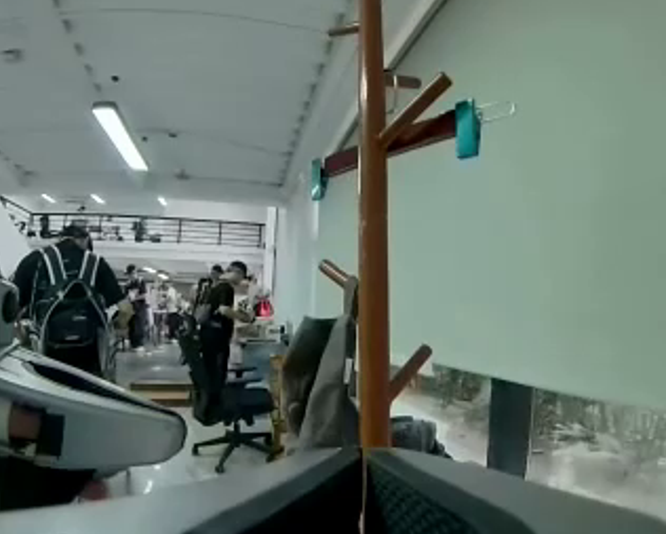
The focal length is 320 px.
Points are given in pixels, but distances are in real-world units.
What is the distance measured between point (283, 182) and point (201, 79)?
202.2 centimetres

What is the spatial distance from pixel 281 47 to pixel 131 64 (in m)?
1.154

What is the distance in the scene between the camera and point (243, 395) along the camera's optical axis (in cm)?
225.9

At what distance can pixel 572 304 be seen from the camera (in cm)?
62.3

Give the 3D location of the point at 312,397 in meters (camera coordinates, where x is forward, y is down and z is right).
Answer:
(0.323, 0.140, -0.023)

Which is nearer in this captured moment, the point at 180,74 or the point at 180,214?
the point at 180,74

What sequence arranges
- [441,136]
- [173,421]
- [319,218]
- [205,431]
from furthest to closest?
[319,218] > [205,431] > [441,136] > [173,421]

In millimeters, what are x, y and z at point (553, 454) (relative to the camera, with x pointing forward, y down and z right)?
(989, 761, 898)

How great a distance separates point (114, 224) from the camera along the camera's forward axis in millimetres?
4840

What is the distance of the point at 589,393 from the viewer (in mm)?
541

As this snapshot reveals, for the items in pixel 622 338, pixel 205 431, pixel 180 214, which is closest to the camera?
pixel 622 338

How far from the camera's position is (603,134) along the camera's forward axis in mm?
553

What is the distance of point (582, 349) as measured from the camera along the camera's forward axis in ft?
1.896

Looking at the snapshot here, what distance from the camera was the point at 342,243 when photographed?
249.1 cm

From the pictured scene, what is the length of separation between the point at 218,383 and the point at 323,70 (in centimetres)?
246.6

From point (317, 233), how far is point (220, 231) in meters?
2.287

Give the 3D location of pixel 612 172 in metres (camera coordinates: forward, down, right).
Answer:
(0.536, -0.222, 0.599)

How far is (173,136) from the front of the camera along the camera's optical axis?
3094mm

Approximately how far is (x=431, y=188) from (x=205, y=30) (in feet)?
5.982

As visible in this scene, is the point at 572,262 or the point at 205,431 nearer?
the point at 572,262

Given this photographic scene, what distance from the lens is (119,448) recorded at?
0.120m

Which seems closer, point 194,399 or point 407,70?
point 407,70

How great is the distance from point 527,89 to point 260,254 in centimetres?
455.6
